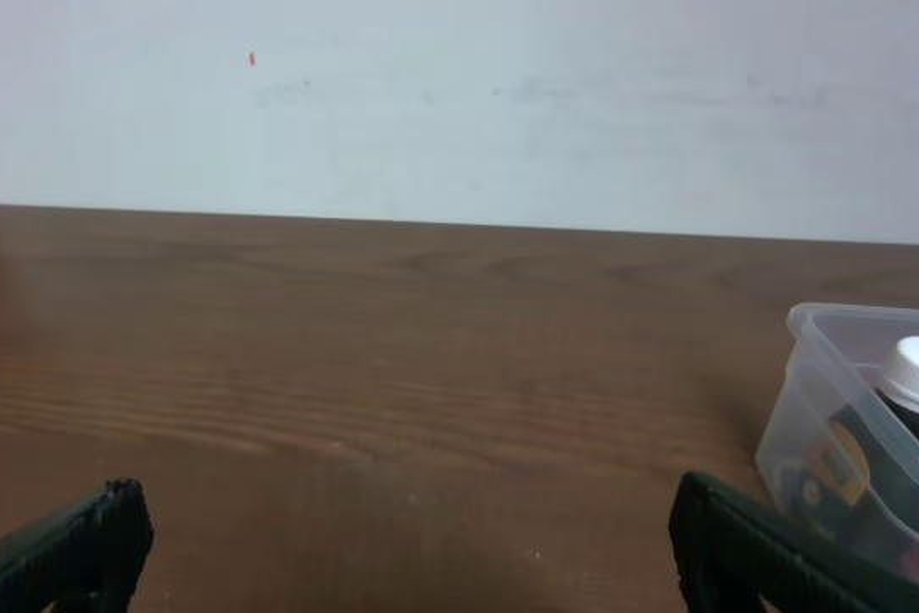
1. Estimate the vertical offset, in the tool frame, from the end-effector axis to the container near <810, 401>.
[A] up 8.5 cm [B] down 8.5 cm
B
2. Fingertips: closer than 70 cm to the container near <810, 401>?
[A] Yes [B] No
A
